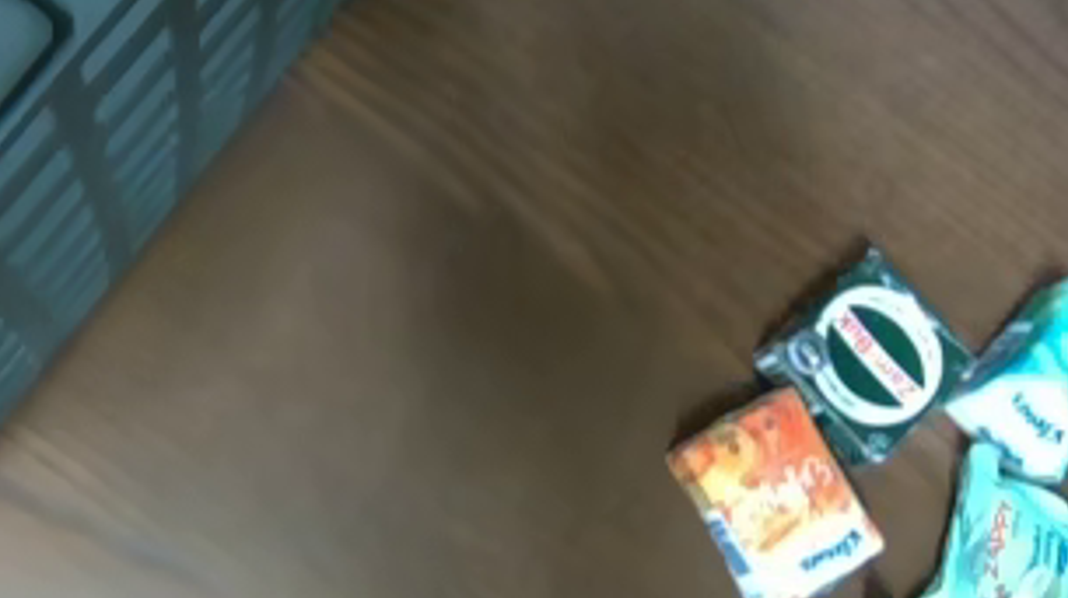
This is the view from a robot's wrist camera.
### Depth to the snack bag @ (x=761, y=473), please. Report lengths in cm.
43.0 cm

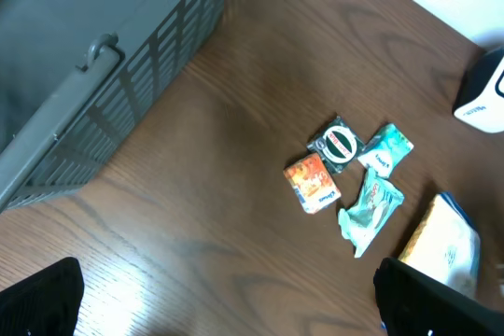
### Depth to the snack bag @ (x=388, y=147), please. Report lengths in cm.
45.1 cm

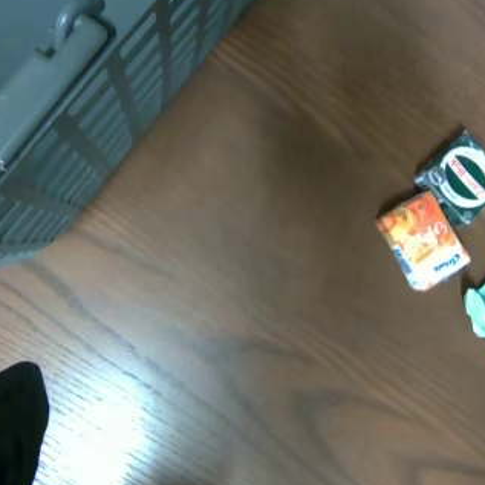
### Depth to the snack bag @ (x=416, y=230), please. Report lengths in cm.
43.0 cm

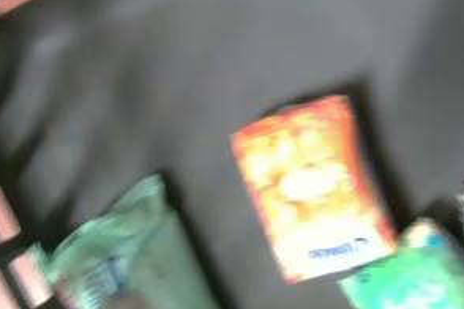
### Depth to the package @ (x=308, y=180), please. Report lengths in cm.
22.2 cm

